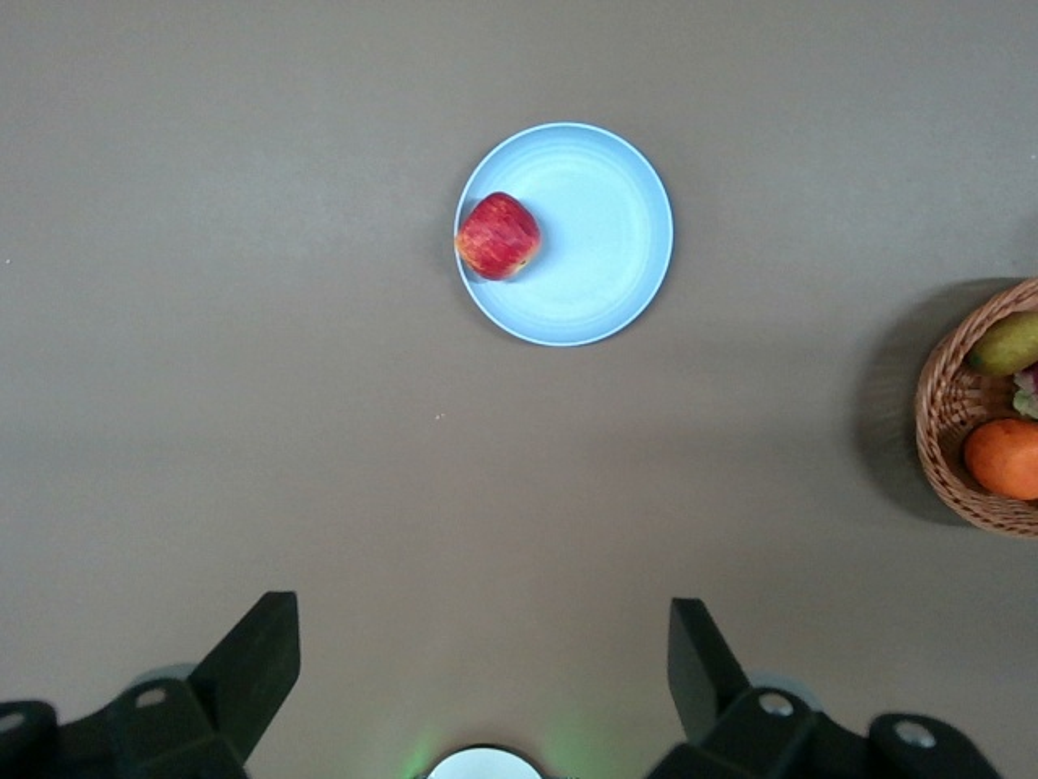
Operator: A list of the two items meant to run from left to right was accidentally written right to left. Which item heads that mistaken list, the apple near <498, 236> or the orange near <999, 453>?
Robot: the orange
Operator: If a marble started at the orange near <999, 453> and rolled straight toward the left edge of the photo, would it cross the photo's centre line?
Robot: yes
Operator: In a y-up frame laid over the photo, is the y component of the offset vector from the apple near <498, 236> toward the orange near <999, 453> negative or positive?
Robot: negative
